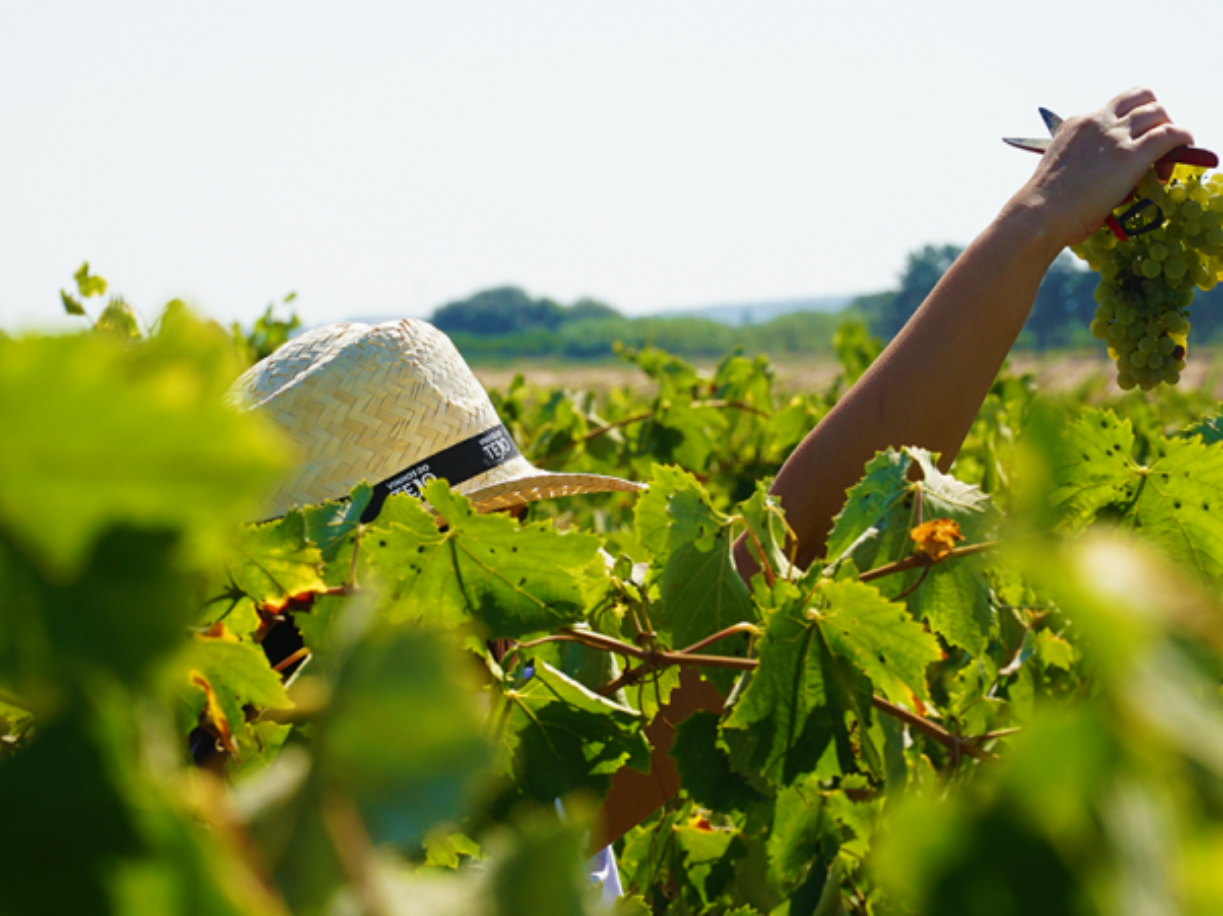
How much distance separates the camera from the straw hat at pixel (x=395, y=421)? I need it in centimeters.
117.4 centimeters.

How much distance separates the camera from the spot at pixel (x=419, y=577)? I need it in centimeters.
70.1 centimeters.

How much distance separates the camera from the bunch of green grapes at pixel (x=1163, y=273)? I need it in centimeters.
94.2 centimeters.

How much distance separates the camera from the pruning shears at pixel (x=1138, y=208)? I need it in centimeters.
99.6 centimeters.

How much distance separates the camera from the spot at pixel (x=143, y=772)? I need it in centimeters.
36.6 centimeters.

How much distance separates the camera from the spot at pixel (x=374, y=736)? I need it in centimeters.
37.8 centimeters.

